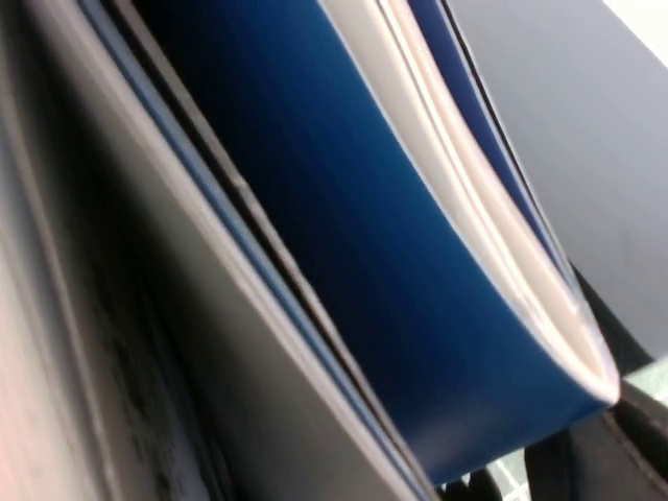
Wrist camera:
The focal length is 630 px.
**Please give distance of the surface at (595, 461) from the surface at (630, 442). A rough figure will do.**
1 centimetre

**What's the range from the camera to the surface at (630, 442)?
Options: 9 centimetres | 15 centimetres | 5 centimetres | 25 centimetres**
9 centimetres

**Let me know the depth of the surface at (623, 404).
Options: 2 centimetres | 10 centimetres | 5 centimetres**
10 centimetres

